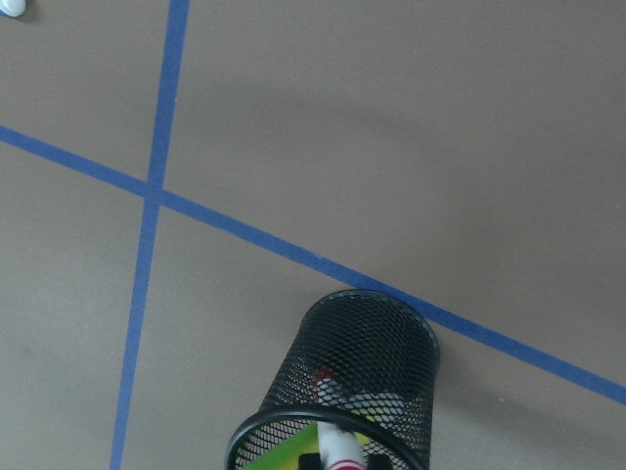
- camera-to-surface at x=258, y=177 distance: 0.241m.
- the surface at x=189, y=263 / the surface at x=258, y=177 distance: 0.076m.
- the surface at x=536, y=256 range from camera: 0.217m.
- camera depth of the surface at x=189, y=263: 0.276m.
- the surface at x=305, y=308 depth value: 0.266m.
